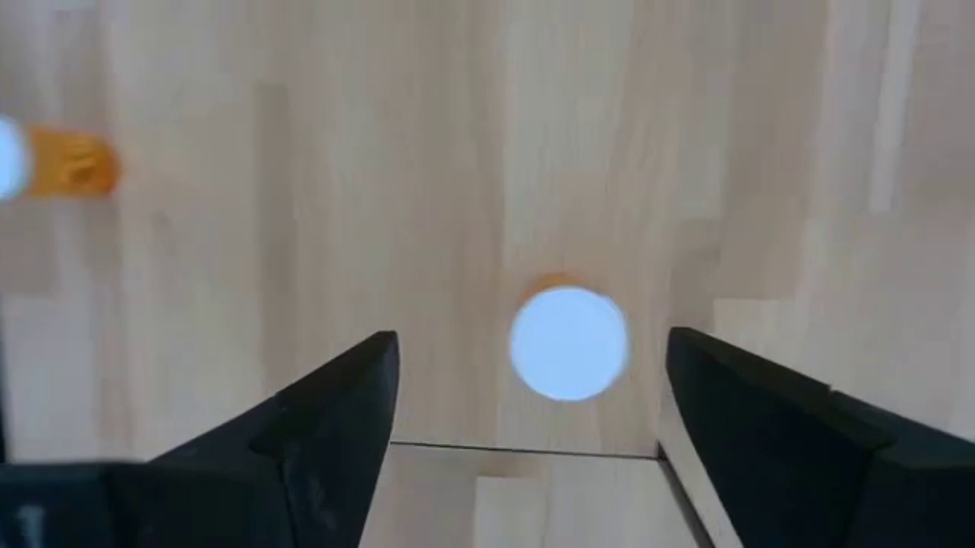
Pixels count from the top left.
1. Suppose the photo is turned upside down. Does the white cap seen at x=570, y=340 end up nearer the bottom than the bottle seen at x=58, y=162?
no
2. Knock the bottle seen at x=58, y=162 into the white cap seen at x=570, y=340: which way does the white cap seen at x=570, y=340 go on camera, right or left?
right
3. Treated as a south-up map, would the white cap seen at x=570, y=340 lie to the south of the bottle seen at x=58, y=162?
no
4. The gripper is over the bottle seen at x=58, y=162 and must go to the white cap seen at x=570, y=340. Which way across the image should it move, left or right?
right
